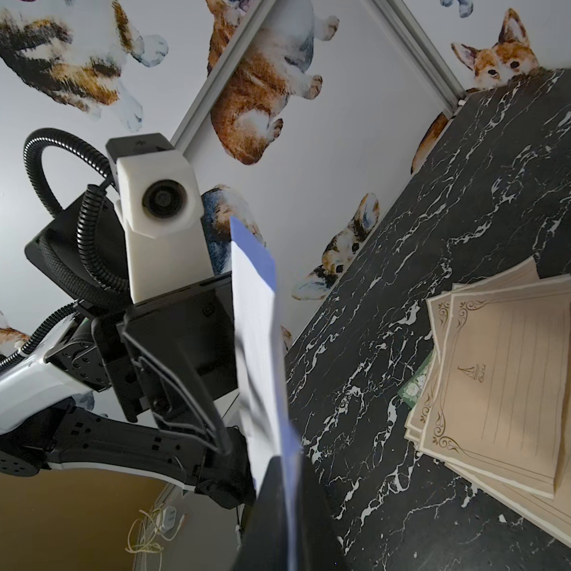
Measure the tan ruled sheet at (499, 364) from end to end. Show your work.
Actual size: about 17.9 cm
Endpoints: (485, 474), (509, 287)
Size in pixels = sqrt((509 - 485)^2 + (474 - 287)^2) = 189 px
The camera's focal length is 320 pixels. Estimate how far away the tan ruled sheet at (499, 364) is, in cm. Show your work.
Depth = focal length * actual size / size in pixels = 320 * 17.9 / 189 = 30.3 cm
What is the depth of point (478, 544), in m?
0.287
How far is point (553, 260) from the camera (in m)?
0.358
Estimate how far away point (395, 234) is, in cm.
62.8
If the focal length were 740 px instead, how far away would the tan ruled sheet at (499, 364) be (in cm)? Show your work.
Depth = focal length * actual size / size in pixels = 740 * 17.9 / 189 = 70.1 cm
